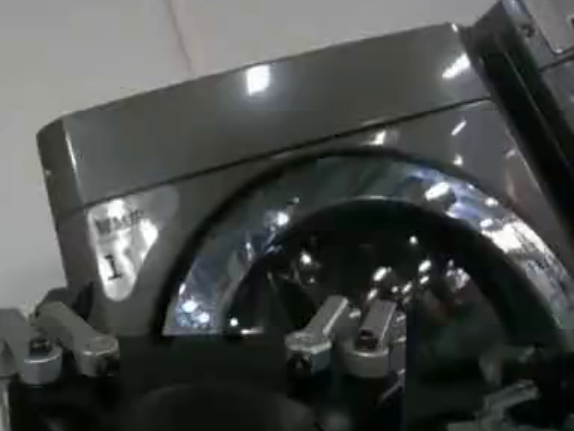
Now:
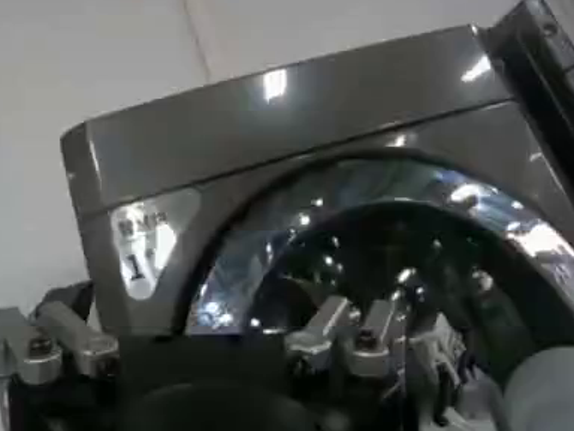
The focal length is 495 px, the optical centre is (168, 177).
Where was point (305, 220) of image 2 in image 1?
[284, 218]
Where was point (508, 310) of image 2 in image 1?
[484, 308]
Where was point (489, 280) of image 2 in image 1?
[465, 278]
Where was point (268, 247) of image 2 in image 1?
[247, 246]
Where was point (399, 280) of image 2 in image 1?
[375, 279]
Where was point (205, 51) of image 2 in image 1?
[187, 49]
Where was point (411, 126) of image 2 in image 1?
[391, 124]
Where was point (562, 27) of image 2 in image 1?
[539, 27]
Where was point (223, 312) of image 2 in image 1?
[201, 311]
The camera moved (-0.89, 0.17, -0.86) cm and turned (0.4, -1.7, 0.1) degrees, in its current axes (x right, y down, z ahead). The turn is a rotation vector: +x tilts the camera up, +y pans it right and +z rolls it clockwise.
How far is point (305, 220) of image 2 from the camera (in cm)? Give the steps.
Match in image 1: (284, 218)
Lens distortion: small
Without the rotation = (284, 218) rotated by (-0.4, 1.7, -0.1) degrees = (300, 222)
Parallax in x = 300 - 305 = -5 px, too small to triangulate
Estimated depth ≈ 62.1 cm
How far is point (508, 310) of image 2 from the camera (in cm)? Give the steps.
Match in image 1: (484, 308)
Lens distortion: small
Without the rotation = (484, 308) rotated by (-0.4, 1.7, -0.1) degrees = (506, 314)
Parallax in y = 314 - 310 = 4 px, too small to triangulate
Estimated depth ≈ 62.6 cm
